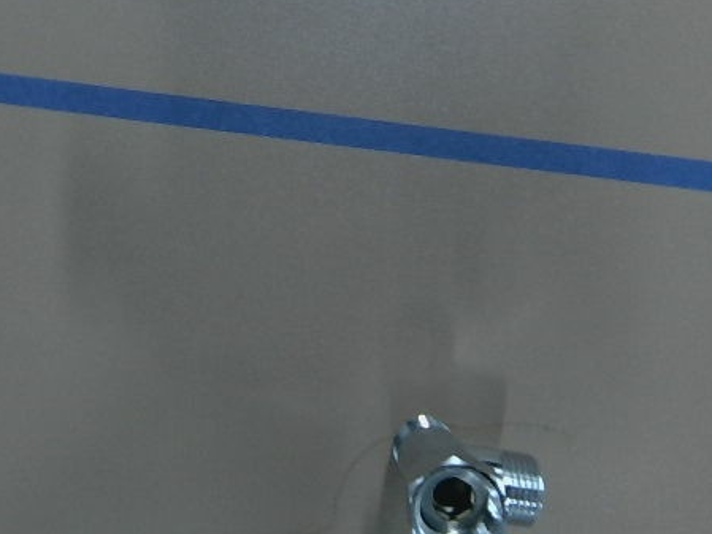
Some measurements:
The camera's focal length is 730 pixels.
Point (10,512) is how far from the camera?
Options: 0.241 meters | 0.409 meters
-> 0.241 meters
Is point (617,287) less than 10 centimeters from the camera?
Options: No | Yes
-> No
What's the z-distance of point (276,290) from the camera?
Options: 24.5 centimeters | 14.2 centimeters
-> 24.5 centimeters
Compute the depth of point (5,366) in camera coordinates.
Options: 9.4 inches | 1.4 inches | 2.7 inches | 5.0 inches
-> 9.4 inches
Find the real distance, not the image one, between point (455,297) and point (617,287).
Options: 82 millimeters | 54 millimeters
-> 54 millimeters
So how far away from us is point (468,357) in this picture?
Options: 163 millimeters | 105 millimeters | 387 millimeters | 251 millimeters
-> 251 millimeters
